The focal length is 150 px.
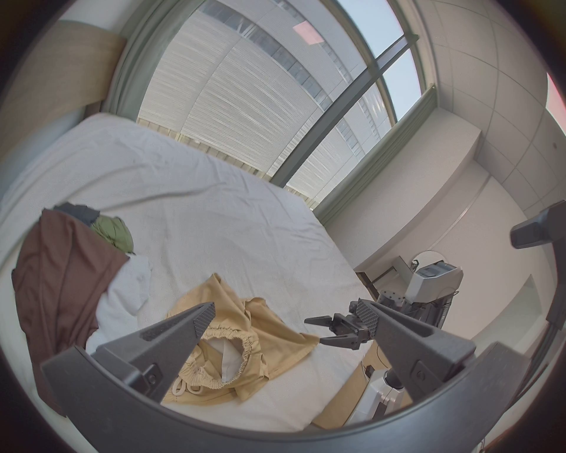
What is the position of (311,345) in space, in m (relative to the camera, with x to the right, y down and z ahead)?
(0.086, 0.362, 0.387)

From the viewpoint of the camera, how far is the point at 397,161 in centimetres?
171.1

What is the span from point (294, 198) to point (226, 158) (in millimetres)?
775

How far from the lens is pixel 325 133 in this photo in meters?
1.279

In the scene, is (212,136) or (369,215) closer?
(212,136)

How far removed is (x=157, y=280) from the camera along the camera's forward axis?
0.284m

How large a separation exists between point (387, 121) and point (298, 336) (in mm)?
2421

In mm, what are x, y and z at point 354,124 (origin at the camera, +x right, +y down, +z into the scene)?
(778, -1110, 1381)

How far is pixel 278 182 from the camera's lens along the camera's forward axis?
1.537 m

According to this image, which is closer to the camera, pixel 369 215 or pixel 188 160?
pixel 188 160

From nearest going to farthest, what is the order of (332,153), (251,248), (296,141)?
(251,248)
(296,141)
(332,153)

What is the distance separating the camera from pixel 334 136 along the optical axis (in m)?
1.410

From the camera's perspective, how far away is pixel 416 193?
60.63 inches

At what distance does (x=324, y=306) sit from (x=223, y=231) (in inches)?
20.41

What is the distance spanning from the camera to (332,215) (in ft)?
6.812

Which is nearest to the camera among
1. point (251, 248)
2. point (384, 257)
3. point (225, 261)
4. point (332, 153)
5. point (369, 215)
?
point (225, 261)

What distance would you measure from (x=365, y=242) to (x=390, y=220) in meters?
0.435

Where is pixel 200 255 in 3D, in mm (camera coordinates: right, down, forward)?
(-245, 85, 414)

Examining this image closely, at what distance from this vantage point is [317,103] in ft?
3.813

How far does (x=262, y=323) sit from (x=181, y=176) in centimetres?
67.4

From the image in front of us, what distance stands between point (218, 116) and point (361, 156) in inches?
65.56

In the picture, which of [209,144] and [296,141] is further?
[296,141]

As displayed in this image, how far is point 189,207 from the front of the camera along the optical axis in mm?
514
